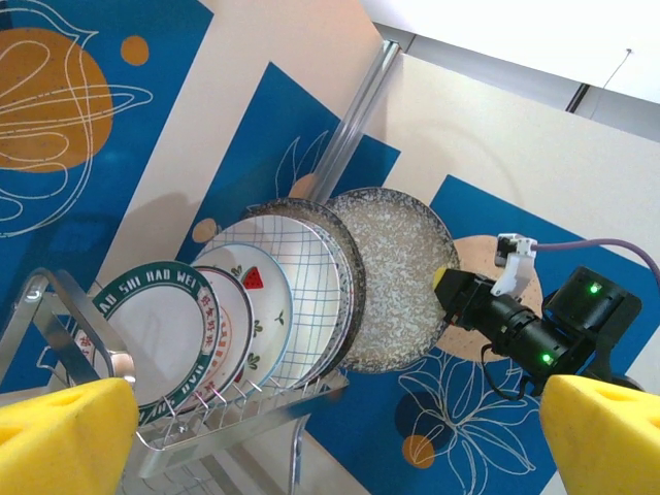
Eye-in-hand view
the dark-rimmed lettered plate @ [155, 330] to the surface at [28, 461] depth separation:
37.5 cm
camera range to the vertical metal pole @ [356, 113]:
87.0 cm
closer: the surface at [195, 120] or the surface at [30, 24]:
The surface at [30, 24]
lens-to-surface at [334, 44] distance:
74.7 cm
camera proximity the surface at [282, 411] vs the surface at [452, 24]:
The surface at [282, 411]
the surface at [195, 120] to the dark-rimmed lettered plate @ [155, 330] dist:
32.5 cm
